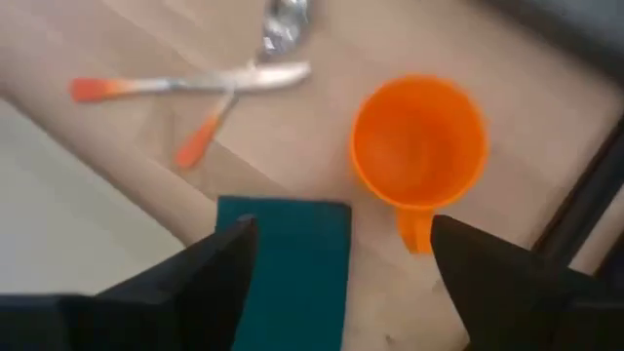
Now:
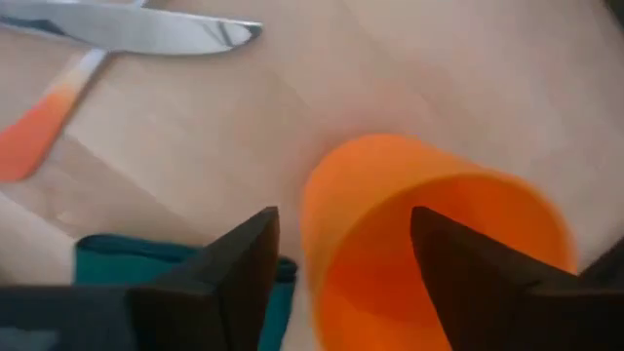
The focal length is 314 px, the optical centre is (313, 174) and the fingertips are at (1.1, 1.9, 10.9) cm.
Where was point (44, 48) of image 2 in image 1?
[204, 98]
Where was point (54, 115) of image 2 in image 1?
[207, 129]
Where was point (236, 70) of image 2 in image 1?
[303, 94]
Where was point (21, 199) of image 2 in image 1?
[191, 181]
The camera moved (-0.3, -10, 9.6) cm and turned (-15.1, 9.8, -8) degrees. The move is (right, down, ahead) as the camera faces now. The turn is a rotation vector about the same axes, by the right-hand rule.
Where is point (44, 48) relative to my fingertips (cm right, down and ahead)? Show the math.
Match in image 1: (204, 98)
Lens distortion: small
With the camera's turn undone = (204, 98) rotated by (15.1, -9.8, 8) degrees = (142, -32)
Disparity in x = 142 - 44 = 98 px
Pixels from centre = 142 - 313 = -171 px
Depth = (focal length · move right - pixels from centre · move ahead) / disparity = (314 · (-0.3) - (-171) · 9.6) / 98 = (-94.2 - (-1641.6)) / 98 = 1547.4 / 98 = 15.8 cm
Right of the camera ≈ -13.7 cm
Down from the camera ≈ -6.4 cm
From the fingertips = (right, down, depth) - fingertips = (-13.7, -6.4, 15.8) - (1.1, 1.9, 10.9) = (-14.8, -8.3, 4.9) cm
Would closing now pinch that exact spot? no
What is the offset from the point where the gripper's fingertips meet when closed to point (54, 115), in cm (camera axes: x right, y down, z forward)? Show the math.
Match in image 1: (207, 129)
Lens distortion: small
With the camera's turn undone = (207, 129) rotated by (15.1, -9.8, 8) degrees = (145, 10)
Disparity in y = 10 - 115 = -105 px
Pixels from centre = 10 - 174 = -164 px
Depth = (focal length · move down - pixels from centre · move ahead) / disparity = (314 · (-10) - (-164) · 9.6) / (-105) = (-3140 - (-1574.4)) / (-105) = -1565.6 / (-105) = 14.9 cm
Right of the camera ≈ -12.5 cm
Down from the camera ≈ -2.9 cm
From the fingertips = (right, down, depth) - fingertips = (-12.5, -2.9, 14.9) - (1.1, 1.9, 10.9) = (-13.6, -4.8, 4.0) cm
Would closing now pinch that exact spot? no
